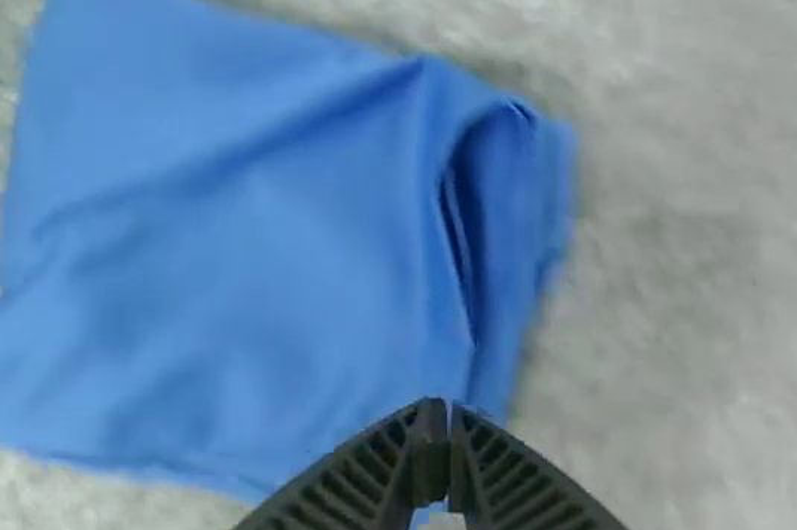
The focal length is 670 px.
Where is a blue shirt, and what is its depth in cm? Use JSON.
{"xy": [252, 252], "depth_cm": 23.3}
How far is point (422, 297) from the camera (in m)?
0.24
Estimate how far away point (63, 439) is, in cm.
23.0
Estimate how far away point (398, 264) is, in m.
0.24
